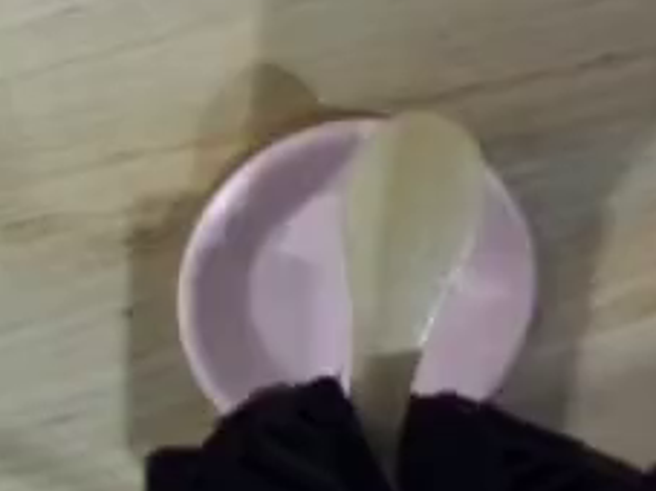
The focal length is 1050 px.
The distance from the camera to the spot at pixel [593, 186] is 10.1 inches.
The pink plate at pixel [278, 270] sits 9.4 inches from the camera.
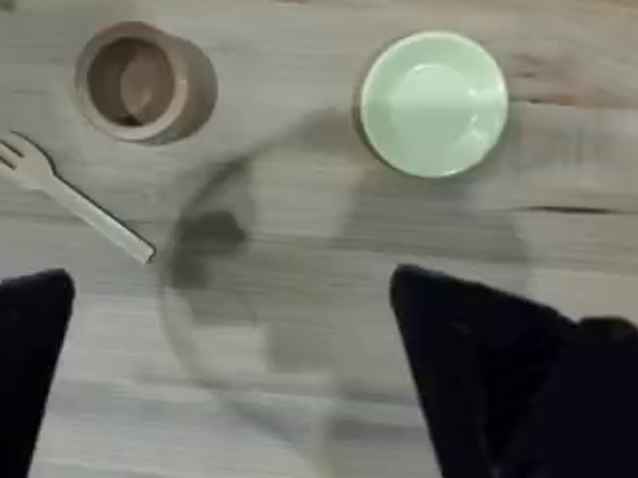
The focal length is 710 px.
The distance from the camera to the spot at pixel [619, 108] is 16.5 inches.
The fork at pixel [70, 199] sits 15.6 inches from the camera.
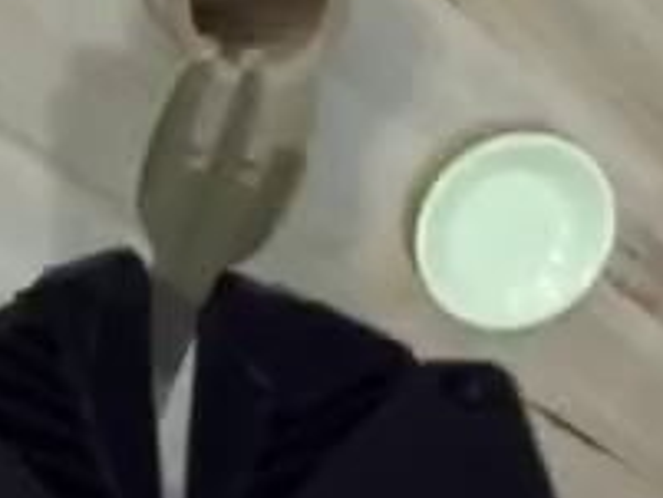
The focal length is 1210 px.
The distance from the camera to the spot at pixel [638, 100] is 19.1 inches.
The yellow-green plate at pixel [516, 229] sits 19.0 inches from the camera.
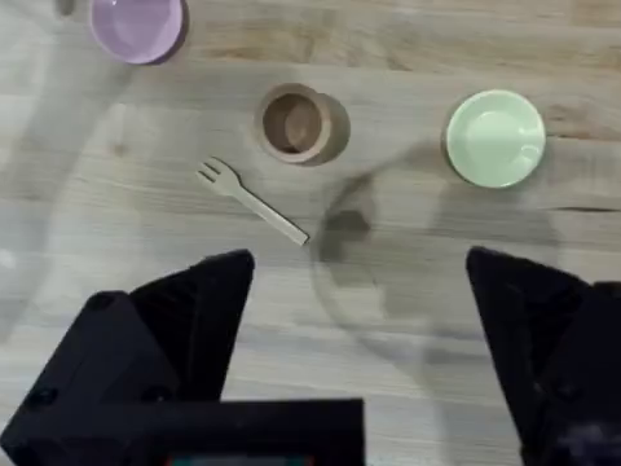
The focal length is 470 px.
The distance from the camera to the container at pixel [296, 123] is 15.6 inches.
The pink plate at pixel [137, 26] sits 16.3 inches from the camera.
